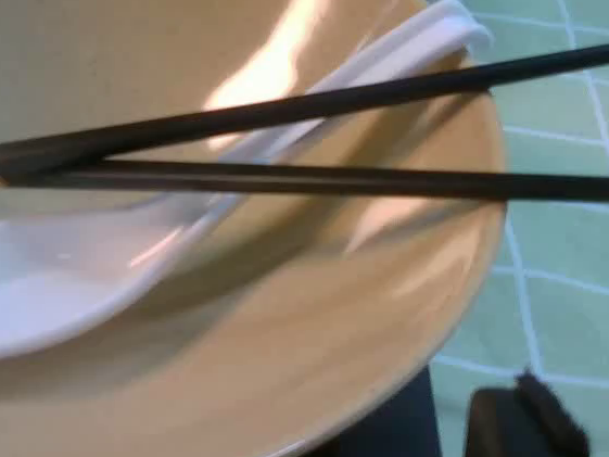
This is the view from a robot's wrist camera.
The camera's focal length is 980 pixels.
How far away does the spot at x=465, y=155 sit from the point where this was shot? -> about 230mm
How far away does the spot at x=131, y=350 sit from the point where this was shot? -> about 249mm
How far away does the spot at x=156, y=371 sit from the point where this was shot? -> about 242mm
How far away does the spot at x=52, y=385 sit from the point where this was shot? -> about 238mm
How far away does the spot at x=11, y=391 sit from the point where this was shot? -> about 236mm
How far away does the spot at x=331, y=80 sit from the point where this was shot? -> about 237mm
